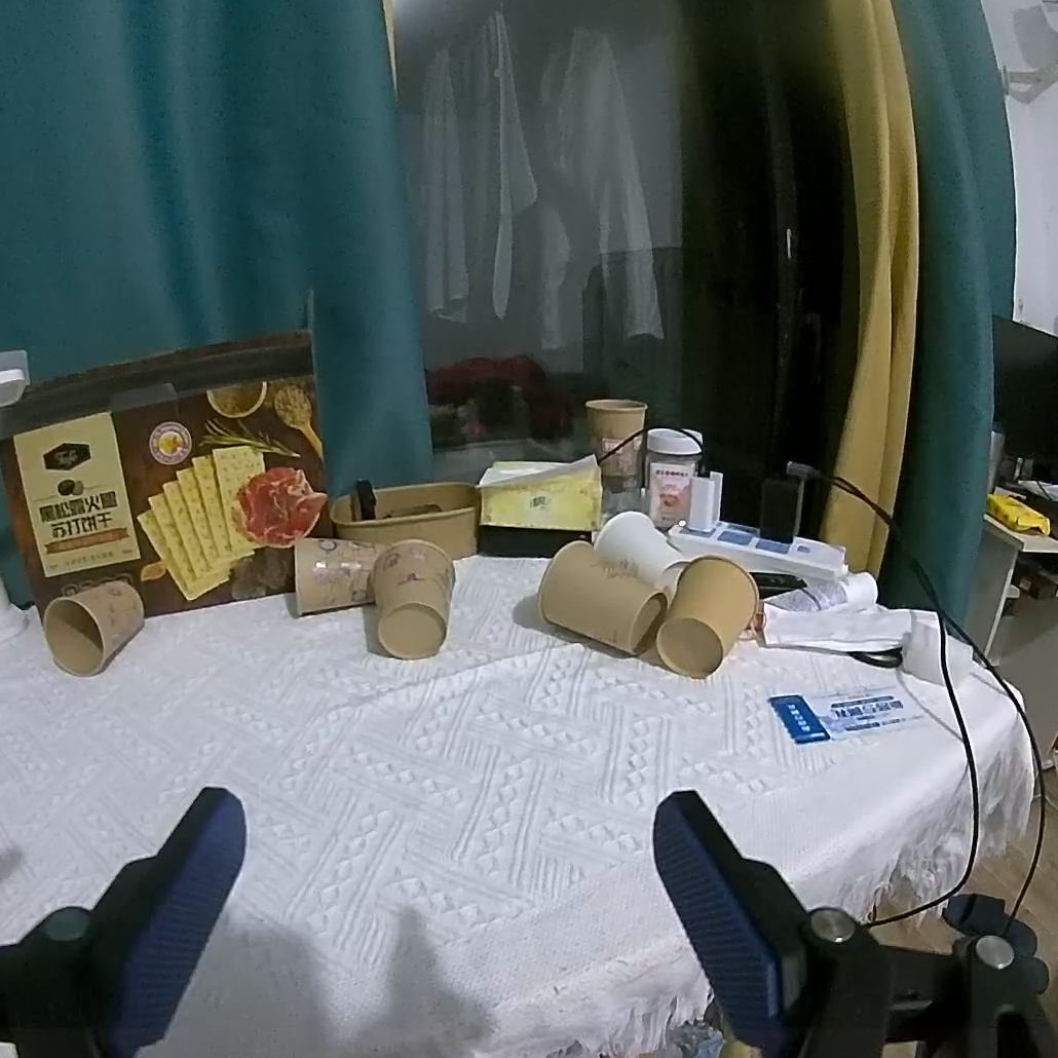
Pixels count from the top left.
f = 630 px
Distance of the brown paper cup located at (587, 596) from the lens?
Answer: Around 47.5 centimetres
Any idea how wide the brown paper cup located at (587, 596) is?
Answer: Around 6.1 centimetres
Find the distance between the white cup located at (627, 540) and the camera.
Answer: Around 54.0 centimetres
